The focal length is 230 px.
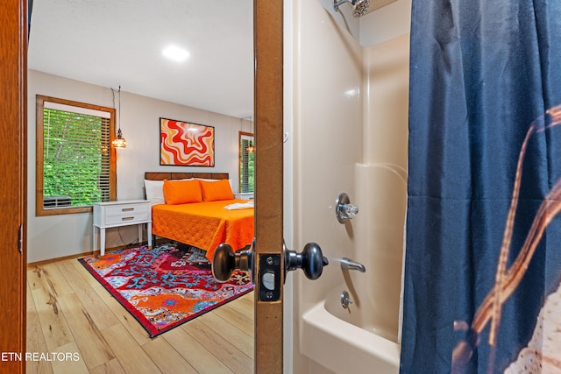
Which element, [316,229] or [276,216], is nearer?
[276,216]

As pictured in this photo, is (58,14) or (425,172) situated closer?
(425,172)

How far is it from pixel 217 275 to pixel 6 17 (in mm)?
752

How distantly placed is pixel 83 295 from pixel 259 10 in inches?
105

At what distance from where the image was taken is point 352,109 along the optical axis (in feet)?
4.52

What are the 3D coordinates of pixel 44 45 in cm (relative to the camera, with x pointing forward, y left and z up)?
(223, 228, 136)

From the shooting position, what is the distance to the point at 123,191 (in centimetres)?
340

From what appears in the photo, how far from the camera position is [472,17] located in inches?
29.9

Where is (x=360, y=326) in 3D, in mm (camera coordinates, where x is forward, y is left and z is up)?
(1354, -471, -819)

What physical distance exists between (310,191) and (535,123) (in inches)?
27.8

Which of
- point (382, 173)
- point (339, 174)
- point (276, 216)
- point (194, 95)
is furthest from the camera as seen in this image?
point (194, 95)

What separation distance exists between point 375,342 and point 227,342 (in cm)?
110

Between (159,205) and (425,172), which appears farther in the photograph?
(159,205)

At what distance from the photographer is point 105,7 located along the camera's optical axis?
1.76m

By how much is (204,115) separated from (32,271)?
3.16m

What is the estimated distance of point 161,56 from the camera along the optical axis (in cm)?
245

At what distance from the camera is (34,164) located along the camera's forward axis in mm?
2668

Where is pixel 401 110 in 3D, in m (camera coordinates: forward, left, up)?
(1.41, -0.74, 0.47)

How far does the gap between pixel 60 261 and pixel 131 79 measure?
243 cm

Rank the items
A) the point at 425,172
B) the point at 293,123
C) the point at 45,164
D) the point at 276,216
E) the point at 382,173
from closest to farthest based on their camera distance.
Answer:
the point at 276,216, the point at 425,172, the point at 293,123, the point at 382,173, the point at 45,164

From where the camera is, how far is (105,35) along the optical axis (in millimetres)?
2076

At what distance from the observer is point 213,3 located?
178 centimetres

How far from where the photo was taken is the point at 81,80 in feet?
9.81
